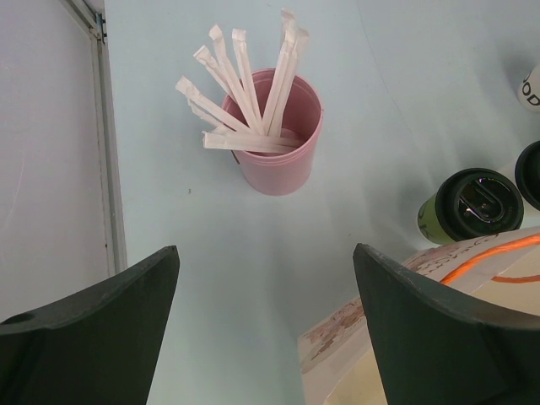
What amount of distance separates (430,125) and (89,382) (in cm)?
53.0

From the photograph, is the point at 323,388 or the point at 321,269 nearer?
the point at 323,388

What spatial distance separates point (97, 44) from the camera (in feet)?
1.94

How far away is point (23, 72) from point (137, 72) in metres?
0.16

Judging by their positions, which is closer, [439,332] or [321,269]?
[439,332]

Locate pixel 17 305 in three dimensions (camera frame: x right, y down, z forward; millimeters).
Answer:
(-270, 106, 345)

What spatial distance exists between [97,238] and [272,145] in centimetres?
32.5

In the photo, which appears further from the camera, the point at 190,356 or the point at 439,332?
the point at 190,356

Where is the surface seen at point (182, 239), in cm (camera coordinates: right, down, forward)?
(-13.1, 4.9, 47.8)

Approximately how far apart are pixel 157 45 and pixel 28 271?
0.40m

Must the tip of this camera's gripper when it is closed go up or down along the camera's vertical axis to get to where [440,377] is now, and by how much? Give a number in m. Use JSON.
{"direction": "down", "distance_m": 0.022}

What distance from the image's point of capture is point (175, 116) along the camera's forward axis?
52.0 centimetres

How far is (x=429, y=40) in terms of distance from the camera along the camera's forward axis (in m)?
0.53

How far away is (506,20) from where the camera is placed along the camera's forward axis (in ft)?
1.72

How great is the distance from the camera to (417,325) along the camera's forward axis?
0.09 meters

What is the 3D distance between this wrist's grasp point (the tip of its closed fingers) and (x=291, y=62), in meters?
0.24

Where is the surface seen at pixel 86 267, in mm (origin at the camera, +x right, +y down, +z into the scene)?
(-267, 90, 469)

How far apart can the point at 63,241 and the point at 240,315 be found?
0.841 ft

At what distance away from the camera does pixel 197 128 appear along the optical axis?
20.21 inches

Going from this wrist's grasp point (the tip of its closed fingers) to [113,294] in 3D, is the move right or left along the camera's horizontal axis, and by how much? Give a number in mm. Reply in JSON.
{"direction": "left", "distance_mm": 40}

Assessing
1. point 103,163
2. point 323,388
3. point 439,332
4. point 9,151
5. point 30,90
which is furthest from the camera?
point 103,163

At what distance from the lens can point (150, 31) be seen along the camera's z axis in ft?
1.83

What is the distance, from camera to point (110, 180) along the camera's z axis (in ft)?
1.76

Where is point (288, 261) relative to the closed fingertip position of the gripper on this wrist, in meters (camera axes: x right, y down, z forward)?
(0.023, 0.062, 0.314)

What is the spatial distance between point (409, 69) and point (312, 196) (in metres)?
0.26

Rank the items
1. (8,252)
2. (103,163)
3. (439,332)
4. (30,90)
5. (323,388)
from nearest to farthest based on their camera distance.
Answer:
(439,332), (323,388), (8,252), (30,90), (103,163)

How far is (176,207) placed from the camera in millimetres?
489
